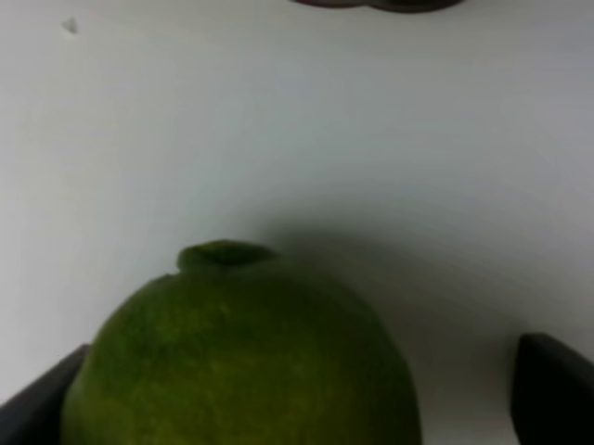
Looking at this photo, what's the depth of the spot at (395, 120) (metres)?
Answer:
0.132
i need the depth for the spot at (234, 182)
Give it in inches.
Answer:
5.3
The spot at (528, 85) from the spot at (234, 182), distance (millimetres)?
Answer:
72
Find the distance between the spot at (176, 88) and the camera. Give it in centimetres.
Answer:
13.3
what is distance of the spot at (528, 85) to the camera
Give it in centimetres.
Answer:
13.0
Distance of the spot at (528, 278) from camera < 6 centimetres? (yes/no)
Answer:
No.
